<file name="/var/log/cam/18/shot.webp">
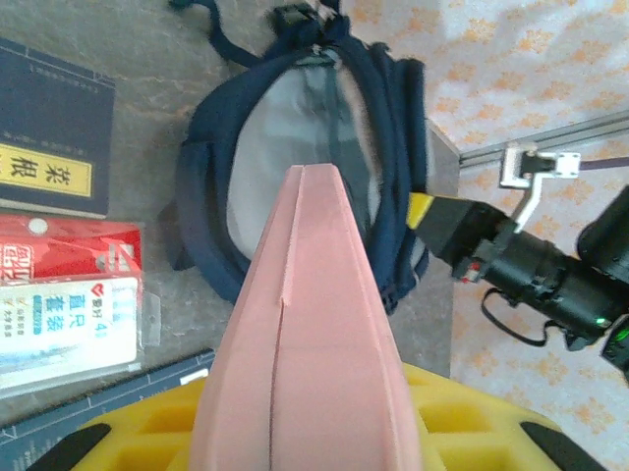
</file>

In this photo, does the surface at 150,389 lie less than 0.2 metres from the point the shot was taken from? no
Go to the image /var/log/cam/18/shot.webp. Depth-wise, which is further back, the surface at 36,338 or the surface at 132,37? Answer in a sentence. Between the surface at 132,37 and the surface at 36,338, the one that lies farther from the camera is the surface at 132,37.
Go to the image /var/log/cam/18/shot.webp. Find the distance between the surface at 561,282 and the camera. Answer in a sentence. The z-distance from the camera to the surface at 561,282 is 0.311 metres.
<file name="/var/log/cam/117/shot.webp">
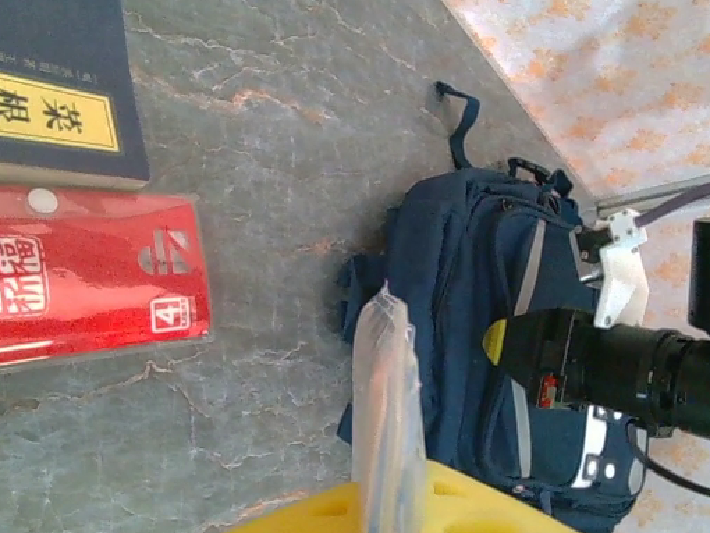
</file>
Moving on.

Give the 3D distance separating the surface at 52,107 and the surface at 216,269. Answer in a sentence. A straight line from the surface at 52,107 to the surface at 216,269 would be 0.117 metres long.
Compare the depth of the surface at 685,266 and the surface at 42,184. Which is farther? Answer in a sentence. Given the surface at 685,266 and the surface at 42,184, the farther one from the lens is the surface at 685,266.
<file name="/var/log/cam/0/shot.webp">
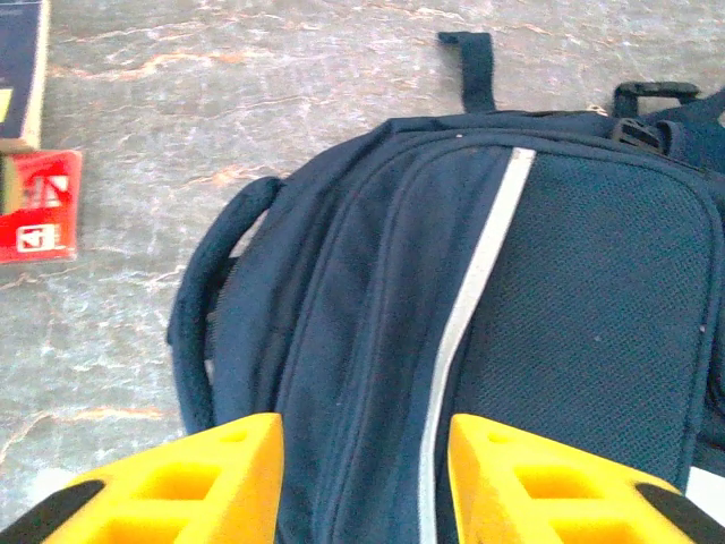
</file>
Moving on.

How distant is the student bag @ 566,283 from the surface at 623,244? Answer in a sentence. The straight-line distance between the surface at 623,244 and the student bag @ 566,283 is 0.035 metres.
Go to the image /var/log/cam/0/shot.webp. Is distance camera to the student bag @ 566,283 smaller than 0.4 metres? yes
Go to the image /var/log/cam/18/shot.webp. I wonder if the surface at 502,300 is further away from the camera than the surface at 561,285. yes
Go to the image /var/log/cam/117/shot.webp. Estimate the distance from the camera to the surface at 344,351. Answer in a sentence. The estimated depth of the surface at 344,351 from the camera is 0.396 metres.
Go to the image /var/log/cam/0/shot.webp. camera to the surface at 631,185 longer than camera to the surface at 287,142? no
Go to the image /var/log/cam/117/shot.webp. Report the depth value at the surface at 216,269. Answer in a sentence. Looking through the camera, the surface at 216,269 is about 0.330 metres away.
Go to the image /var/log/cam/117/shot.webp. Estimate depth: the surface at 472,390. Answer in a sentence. From where the picture was taken, the surface at 472,390 is about 0.388 metres away.
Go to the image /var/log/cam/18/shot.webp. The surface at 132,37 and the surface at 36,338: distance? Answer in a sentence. Measured in 3D, the distance from the surface at 132,37 to the surface at 36,338 is 0.288 metres.
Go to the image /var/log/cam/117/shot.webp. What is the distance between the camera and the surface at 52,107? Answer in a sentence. From the lens, the surface at 52,107 is about 0.262 metres away.
